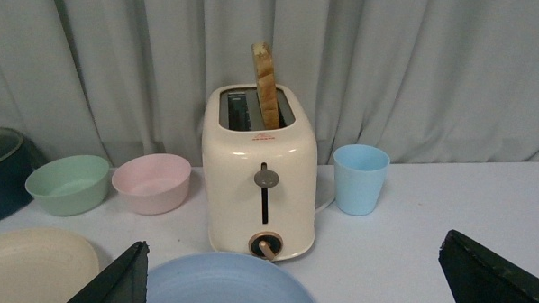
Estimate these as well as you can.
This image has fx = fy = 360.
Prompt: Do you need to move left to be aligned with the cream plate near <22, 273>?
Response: yep

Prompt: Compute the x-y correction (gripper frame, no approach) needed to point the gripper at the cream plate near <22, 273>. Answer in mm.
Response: 282 millimeters to the left, 259 millimeters down

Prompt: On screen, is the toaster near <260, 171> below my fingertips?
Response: nope

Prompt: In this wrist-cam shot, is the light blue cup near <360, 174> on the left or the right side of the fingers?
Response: right

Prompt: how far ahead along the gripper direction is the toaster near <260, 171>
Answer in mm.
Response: 226 millimeters

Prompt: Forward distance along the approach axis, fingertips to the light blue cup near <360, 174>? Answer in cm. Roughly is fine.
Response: 33 centimeters

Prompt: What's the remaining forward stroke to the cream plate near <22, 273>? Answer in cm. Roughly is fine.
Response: 23 centimeters

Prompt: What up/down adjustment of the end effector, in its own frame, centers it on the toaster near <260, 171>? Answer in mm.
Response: 115 millimeters down

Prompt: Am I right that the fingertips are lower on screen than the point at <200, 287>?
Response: nope

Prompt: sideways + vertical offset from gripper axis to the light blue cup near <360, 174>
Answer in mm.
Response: 134 millimeters to the right, 180 millimeters down

